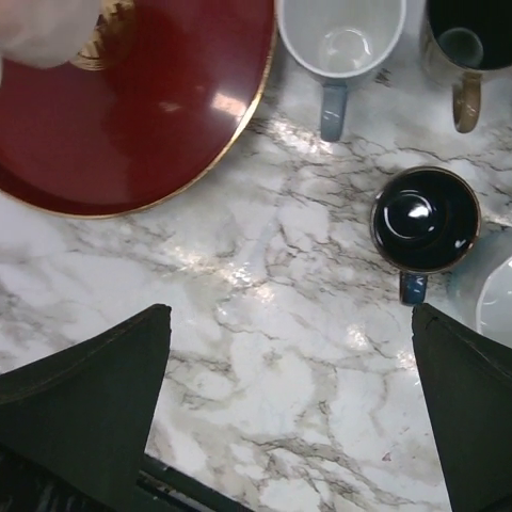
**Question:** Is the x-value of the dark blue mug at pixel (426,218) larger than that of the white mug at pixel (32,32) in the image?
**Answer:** yes

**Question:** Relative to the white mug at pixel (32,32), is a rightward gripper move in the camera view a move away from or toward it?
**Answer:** away from

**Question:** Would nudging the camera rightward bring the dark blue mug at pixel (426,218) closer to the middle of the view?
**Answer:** yes

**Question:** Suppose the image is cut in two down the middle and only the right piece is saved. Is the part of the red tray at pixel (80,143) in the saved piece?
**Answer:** no

